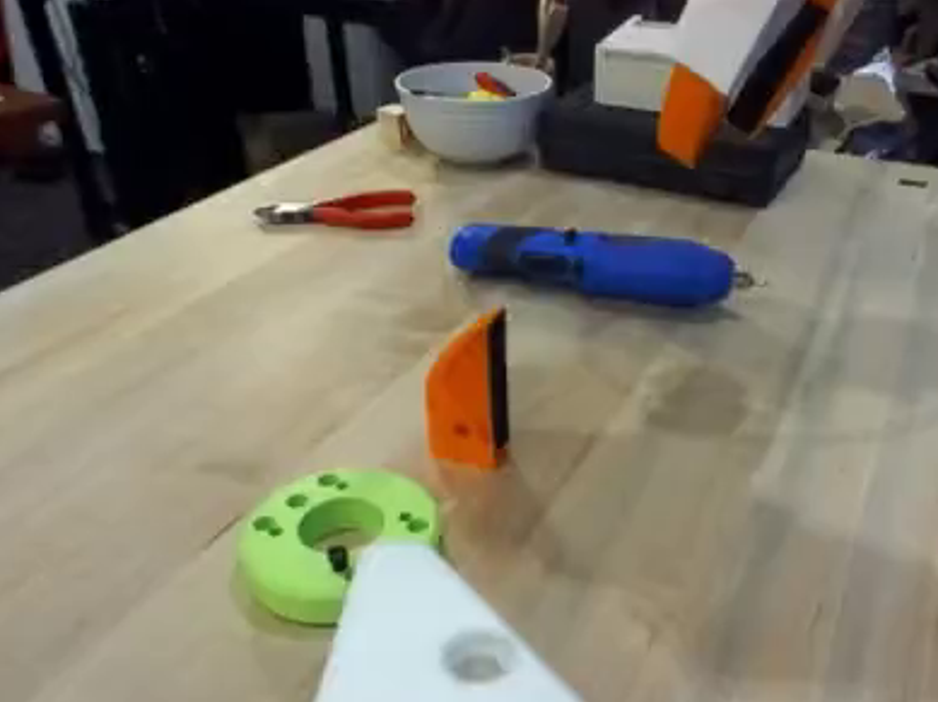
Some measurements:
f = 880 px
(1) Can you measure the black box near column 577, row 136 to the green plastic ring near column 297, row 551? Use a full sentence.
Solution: The direct distance between the black box near column 577, row 136 and the green plastic ring near column 297, row 551 works out to 565mm.
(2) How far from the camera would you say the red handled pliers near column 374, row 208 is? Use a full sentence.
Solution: The range from the camera to the red handled pliers near column 374, row 208 is 758mm.
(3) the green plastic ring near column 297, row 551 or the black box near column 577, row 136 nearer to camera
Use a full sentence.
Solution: Comparing the green plastic ring near column 297, row 551 and the black box near column 577, row 136, the smaller distance from the camera belongs to the green plastic ring.
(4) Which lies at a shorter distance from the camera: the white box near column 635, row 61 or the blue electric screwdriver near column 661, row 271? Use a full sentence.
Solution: Between the white box near column 635, row 61 and the blue electric screwdriver near column 661, row 271, the lens is nearest to the blue electric screwdriver.
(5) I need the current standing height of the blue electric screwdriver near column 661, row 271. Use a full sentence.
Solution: The blue electric screwdriver near column 661, row 271 rises 42mm from the table.
